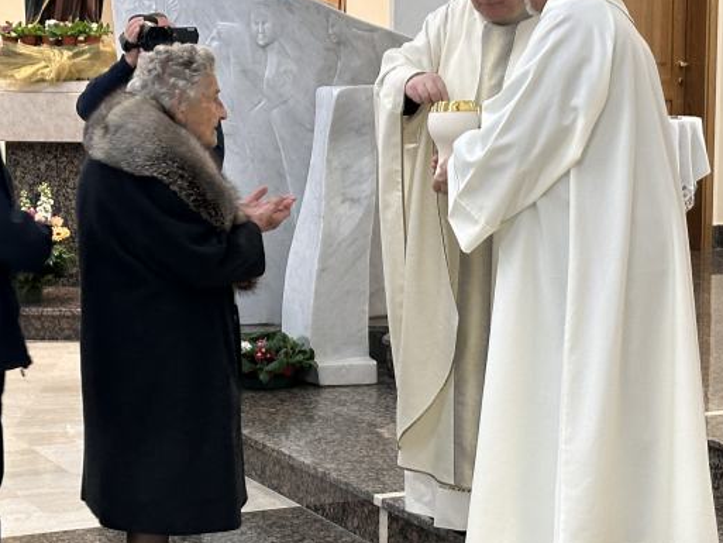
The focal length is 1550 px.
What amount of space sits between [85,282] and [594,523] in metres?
1.27

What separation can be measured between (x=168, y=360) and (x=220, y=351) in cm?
13

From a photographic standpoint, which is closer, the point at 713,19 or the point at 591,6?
the point at 591,6

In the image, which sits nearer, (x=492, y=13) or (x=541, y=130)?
(x=541, y=130)

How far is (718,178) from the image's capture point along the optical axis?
11071mm

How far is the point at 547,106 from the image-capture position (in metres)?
3.41

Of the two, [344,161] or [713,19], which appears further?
[713,19]

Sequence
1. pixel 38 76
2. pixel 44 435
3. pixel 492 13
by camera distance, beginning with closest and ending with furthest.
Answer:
pixel 492 13, pixel 44 435, pixel 38 76

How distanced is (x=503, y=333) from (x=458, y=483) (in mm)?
744

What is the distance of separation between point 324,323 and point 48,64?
3.98 metres

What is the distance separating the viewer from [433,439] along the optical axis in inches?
162

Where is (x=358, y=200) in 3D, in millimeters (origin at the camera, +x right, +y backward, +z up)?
(-11, -6206, 283)

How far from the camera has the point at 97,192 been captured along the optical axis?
11.3 feet

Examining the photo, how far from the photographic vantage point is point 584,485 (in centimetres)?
336

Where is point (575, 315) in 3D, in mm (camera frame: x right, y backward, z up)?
(472, -3404, -96)

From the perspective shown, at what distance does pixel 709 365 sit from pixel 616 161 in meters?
2.68

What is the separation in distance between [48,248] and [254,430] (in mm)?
2146

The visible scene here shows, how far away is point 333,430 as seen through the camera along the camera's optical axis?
17.7ft

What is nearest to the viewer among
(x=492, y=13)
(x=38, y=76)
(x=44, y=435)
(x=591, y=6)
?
(x=591, y=6)

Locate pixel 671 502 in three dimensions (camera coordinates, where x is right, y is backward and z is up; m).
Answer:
(0.69, -3.42, -0.51)

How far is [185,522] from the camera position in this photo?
3555 mm

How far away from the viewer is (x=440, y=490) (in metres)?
4.19

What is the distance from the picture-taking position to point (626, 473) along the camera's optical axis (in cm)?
343
